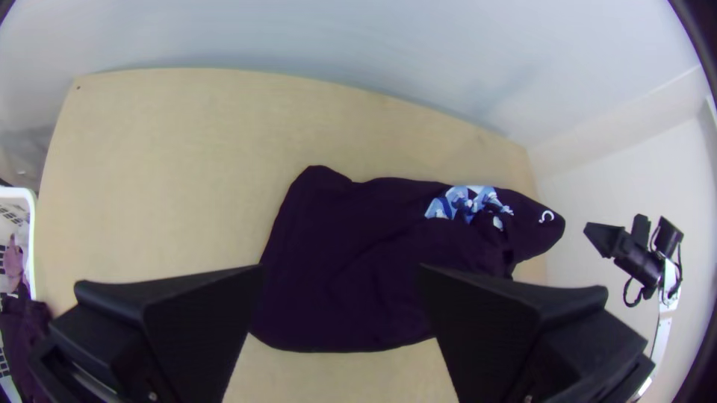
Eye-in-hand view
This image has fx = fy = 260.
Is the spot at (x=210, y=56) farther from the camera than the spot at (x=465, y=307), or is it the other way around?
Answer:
The spot at (x=210, y=56)
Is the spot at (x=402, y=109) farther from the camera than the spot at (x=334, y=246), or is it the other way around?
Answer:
The spot at (x=402, y=109)
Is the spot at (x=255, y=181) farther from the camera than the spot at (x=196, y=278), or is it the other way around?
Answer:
The spot at (x=255, y=181)
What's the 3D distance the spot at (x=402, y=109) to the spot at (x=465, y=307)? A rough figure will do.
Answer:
469 mm
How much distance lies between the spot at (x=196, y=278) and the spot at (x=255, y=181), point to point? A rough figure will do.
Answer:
278 mm
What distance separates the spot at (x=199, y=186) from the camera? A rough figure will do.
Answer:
298 mm
